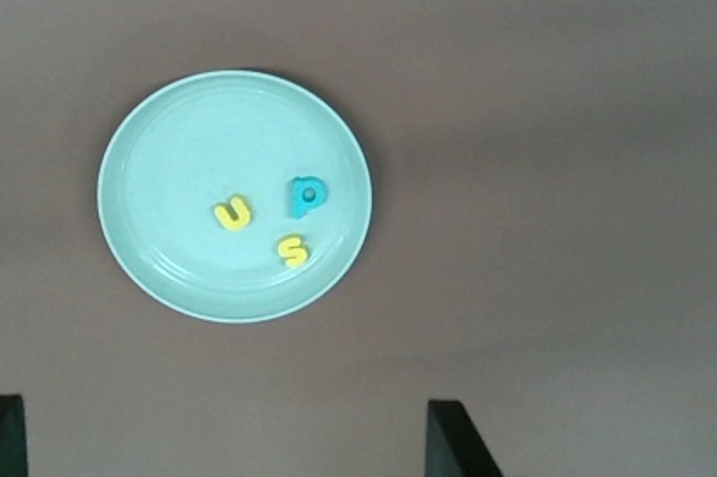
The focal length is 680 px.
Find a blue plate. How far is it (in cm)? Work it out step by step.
Location: (235, 180)
Edges: (99, 196), (370, 196)
Apparent span = 370 - 99 = 271 px
Physical span ≈ 19.6 cm
Distance from the camera = focal length * physical span / apparent span = 680 * 19.6 / 271 = 49.2 cm
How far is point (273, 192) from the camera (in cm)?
51.2
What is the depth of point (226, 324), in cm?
55.8
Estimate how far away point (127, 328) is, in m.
0.559
